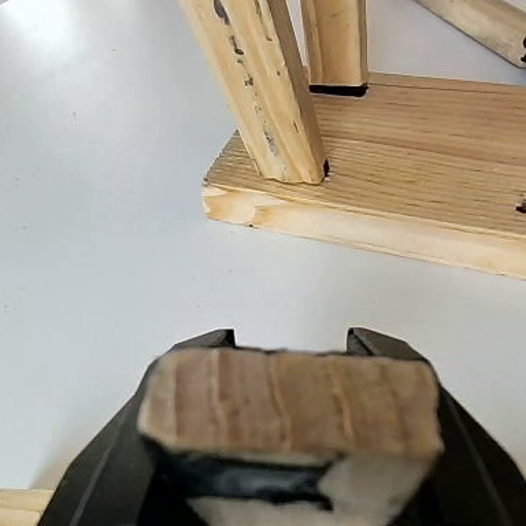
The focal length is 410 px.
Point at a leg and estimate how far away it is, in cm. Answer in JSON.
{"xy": [270, 122], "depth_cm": 18.8}
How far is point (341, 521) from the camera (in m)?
0.07
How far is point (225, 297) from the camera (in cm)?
19.1
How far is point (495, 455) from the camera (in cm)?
6.4
